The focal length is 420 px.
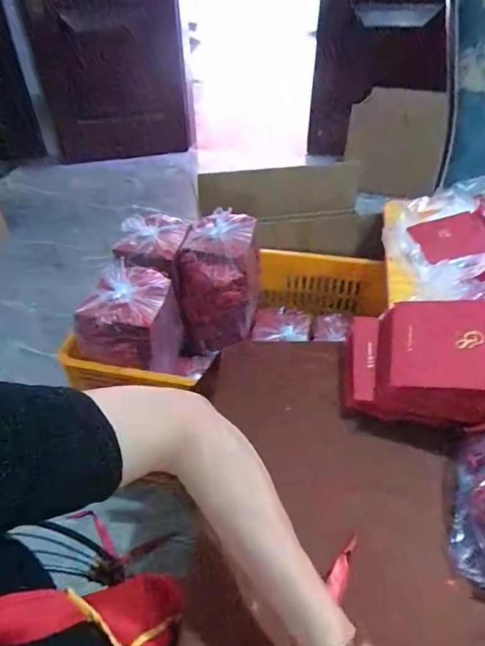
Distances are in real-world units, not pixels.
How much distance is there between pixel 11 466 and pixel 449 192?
3.805 ft

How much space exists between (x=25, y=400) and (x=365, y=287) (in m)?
1.00

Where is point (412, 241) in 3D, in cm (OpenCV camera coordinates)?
(39.4, -18.8, 97.9)

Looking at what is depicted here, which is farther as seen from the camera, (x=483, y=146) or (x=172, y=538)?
(x=483, y=146)

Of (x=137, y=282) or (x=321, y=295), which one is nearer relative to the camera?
(x=137, y=282)

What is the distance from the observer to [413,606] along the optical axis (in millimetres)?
400

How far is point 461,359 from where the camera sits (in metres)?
0.49

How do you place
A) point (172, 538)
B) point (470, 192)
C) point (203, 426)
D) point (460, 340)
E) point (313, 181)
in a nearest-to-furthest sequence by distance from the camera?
point (203, 426)
point (460, 340)
point (172, 538)
point (470, 192)
point (313, 181)

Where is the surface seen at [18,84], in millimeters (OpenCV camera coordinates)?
(-1150, -1230, 2172)

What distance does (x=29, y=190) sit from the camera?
96.87 inches

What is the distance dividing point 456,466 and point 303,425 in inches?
7.34

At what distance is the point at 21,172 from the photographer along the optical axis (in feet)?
7.95

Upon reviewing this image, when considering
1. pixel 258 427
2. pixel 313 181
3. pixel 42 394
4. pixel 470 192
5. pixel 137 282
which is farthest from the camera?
pixel 313 181

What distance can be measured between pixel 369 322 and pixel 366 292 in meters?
0.57

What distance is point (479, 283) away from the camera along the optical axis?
82.6cm

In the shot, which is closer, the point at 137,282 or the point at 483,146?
the point at 137,282

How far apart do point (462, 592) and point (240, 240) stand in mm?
744

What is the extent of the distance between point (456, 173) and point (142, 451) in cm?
120.5

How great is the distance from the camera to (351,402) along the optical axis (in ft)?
1.76

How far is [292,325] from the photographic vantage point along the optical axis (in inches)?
44.01

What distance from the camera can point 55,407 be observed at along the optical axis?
0.894 feet

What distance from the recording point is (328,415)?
565mm

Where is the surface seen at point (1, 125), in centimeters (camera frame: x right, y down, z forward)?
(-137.0, -112.3, 240.2)
